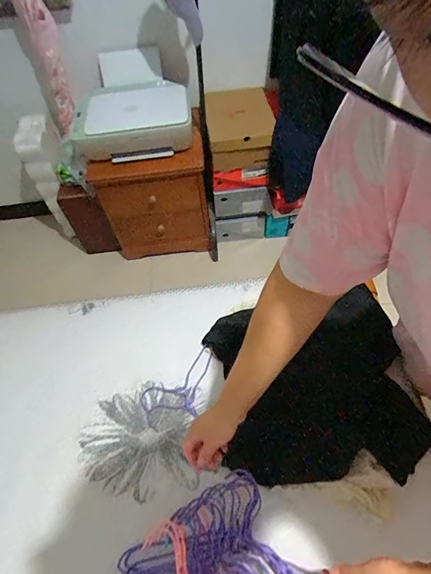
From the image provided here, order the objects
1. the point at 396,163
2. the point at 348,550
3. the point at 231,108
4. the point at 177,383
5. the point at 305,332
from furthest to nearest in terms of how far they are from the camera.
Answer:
the point at 231,108, the point at 177,383, the point at 348,550, the point at 305,332, the point at 396,163

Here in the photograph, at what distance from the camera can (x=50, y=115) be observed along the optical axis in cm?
120.8

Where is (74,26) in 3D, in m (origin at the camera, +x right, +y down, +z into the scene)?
(-0.443, -0.822, 1.116)

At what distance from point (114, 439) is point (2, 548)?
11.70 inches

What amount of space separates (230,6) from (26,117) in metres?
0.797

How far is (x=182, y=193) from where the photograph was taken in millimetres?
1331

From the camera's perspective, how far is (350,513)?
0.652 m

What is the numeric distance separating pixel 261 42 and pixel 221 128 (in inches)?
11.78

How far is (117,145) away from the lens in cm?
119.7

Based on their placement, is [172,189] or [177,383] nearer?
[177,383]

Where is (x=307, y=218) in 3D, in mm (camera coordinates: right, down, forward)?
(101, -75, 389)

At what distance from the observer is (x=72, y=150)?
4.029 feet

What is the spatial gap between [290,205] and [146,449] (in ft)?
3.482

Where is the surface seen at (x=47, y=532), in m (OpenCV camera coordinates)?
(-0.331, 0.484, 0.699)

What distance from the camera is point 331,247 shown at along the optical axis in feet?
1.255

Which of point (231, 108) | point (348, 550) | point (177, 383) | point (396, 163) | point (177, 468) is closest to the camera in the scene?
point (396, 163)

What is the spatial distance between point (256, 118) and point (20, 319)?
1.072 m

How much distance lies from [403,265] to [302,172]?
1137 millimetres

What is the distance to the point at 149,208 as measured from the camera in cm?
129.3

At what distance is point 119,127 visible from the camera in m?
1.168

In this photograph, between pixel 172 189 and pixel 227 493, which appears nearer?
pixel 227 493

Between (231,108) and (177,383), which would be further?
(231,108)

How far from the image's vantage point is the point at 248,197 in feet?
4.688
